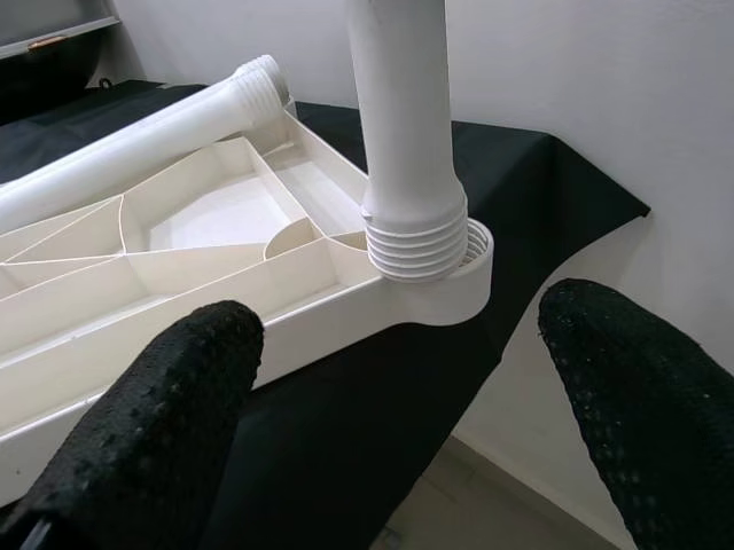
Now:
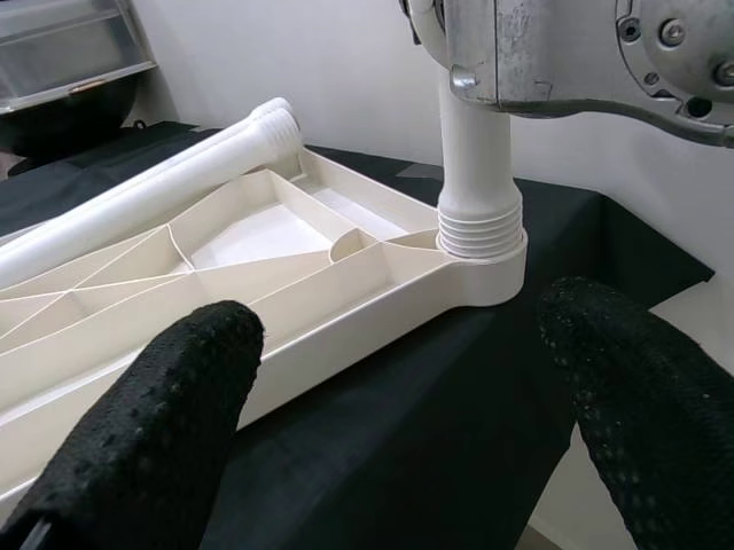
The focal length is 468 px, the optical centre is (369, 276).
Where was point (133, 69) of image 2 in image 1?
[95, 24]
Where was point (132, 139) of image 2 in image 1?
[97, 97]
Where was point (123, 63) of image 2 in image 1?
[84, 18]
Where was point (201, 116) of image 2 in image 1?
[168, 73]
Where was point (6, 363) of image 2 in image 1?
out of view
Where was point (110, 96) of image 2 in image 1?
[72, 54]
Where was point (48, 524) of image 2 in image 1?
on the gripper
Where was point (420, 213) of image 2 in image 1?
hidden
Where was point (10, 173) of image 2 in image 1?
out of view
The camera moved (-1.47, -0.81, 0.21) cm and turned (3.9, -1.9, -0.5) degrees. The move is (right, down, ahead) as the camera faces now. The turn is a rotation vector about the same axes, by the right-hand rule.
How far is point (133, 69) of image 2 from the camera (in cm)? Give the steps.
Match in image 1: (95, 24)
Lens distortion: small
Corrected for the turn = (95, 24) rotated by (-3.9, 1.9, 0.5) degrees = (126, 66)
Parallax in x = 126 − 133 = -7 px, too small to triangulate
Depth ≈ 86.3 cm
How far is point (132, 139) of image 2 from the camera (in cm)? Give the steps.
Match in image 1: (97, 97)
Lens distortion: small
Corrected for the turn = (97, 97) rotated by (-3.9, 1.9, 0.5) degrees = (125, 133)
Parallax in x = 125 − 132 = -7 px, too small to triangulate
Depth ≈ 80.2 cm
